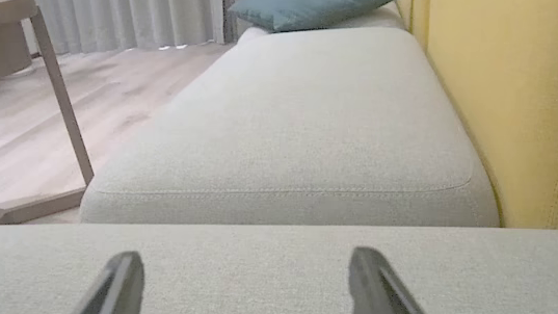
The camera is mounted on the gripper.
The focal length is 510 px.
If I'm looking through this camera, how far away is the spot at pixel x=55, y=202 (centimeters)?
roughly 140.0 cm

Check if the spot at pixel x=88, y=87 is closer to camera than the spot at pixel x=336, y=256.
no

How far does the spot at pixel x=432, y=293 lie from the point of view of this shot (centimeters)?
roughly 35.3 cm

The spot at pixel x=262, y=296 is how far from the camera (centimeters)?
roughly 35.8 cm

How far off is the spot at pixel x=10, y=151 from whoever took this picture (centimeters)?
roughly 195.5 cm

